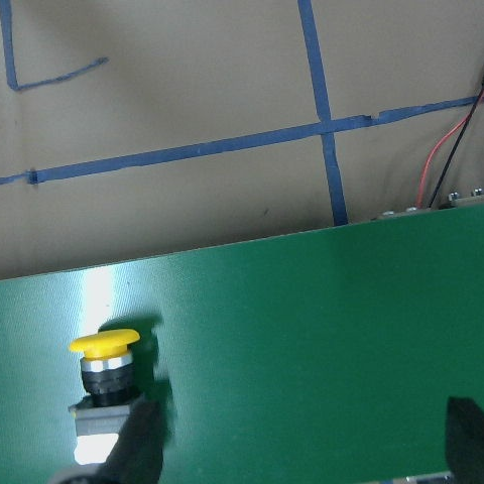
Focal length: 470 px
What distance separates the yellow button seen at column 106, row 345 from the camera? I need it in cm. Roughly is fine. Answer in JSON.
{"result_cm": 27}
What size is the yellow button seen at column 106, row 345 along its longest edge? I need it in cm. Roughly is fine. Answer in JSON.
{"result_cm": 4}
